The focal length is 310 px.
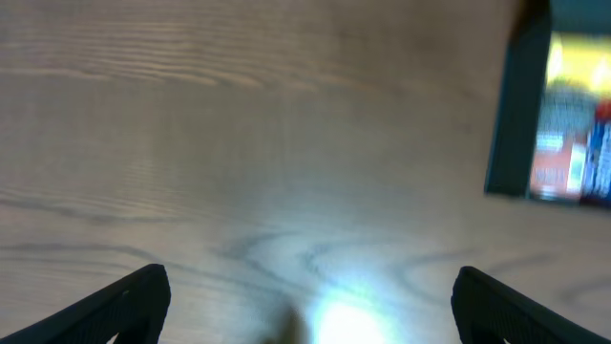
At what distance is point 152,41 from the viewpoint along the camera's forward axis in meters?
0.422

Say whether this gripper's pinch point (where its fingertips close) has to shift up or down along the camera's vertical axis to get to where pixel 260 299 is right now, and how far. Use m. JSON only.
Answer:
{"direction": "down", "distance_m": 0.133}

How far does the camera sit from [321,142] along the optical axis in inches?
15.48

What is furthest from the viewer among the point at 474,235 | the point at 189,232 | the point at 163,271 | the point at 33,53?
the point at 33,53

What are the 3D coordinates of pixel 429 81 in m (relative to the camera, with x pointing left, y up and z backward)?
(-0.148, 0.110, -0.377)

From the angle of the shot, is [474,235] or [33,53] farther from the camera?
[33,53]

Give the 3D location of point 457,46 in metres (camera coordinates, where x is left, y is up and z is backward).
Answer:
(-0.182, 0.152, -0.373)

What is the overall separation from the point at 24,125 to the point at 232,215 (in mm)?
340

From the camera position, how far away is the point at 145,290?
8.5cm

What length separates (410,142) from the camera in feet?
1.246

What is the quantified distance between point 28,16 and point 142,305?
1.888 feet

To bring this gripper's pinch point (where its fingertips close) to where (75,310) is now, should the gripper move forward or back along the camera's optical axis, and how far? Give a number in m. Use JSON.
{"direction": "back", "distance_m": 0.030}

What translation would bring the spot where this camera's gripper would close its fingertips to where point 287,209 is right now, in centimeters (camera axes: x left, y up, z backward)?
(2.4, -1.5, -30.3)

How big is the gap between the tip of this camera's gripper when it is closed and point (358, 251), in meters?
0.306

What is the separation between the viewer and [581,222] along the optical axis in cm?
35.6

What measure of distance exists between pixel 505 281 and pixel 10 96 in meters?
0.718

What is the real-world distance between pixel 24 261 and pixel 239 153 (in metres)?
0.360

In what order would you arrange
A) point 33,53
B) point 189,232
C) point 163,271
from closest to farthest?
1. point 163,271
2. point 189,232
3. point 33,53

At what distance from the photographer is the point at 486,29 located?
1.211 feet

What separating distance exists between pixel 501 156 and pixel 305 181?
0.230 m

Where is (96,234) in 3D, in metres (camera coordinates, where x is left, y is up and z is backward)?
(0.296, -0.088, -0.432)

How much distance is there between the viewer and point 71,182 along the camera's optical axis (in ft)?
1.435

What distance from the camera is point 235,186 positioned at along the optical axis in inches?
16.02

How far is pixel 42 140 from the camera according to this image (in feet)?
1.455

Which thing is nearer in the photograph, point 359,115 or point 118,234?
point 359,115

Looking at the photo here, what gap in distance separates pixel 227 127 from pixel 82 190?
231 millimetres

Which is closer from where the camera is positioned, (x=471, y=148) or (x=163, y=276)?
(x=163, y=276)
